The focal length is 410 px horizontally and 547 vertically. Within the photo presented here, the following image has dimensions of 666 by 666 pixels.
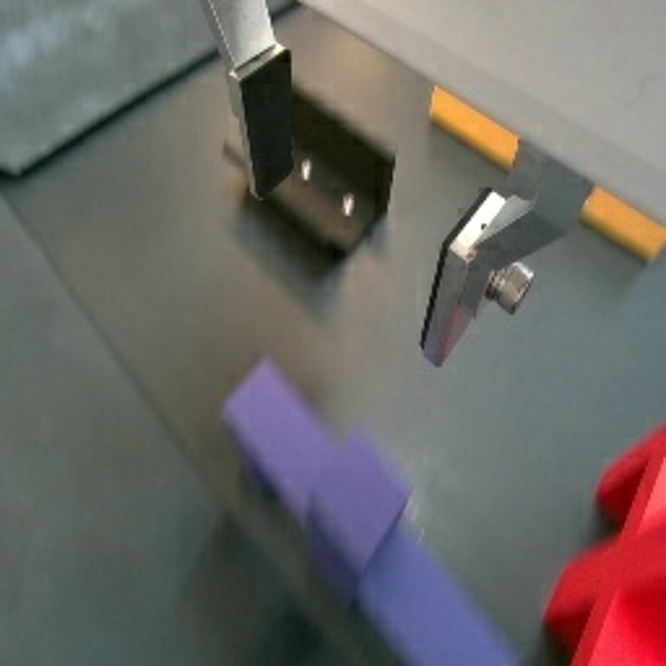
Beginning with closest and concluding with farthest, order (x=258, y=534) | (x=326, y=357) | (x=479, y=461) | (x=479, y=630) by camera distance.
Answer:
(x=479, y=630)
(x=258, y=534)
(x=479, y=461)
(x=326, y=357)

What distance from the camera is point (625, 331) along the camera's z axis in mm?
322

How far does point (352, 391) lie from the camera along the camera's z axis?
0.966ft

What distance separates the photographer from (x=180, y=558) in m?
0.242

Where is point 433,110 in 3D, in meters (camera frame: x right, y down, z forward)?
(0.114, -0.177, 0.428)

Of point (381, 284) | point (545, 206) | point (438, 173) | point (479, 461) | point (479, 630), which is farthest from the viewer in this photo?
point (438, 173)

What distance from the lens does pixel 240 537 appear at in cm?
24.7

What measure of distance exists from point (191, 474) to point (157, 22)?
0.384 metres

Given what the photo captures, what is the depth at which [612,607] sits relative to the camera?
0.578 ft

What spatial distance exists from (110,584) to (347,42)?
489 millimetres

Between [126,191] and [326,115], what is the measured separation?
0.639 feet

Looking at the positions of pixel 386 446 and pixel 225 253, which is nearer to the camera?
pixel 386 446

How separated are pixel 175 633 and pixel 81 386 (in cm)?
14.2

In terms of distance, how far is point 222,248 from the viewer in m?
0.351

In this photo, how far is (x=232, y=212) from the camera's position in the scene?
1.216 ft

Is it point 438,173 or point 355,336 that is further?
point 438,173

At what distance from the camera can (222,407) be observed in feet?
0.943

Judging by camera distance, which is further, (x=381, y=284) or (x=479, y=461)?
(x=381, y=284)

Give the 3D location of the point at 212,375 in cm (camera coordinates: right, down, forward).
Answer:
(-8.3, 2.4, 29.8)

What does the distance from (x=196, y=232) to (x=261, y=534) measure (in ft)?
0.679

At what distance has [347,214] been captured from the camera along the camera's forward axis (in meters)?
0.358

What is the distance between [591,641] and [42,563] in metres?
0.290

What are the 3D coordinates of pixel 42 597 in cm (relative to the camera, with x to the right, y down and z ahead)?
(-16.3, 11.4, 23.2)
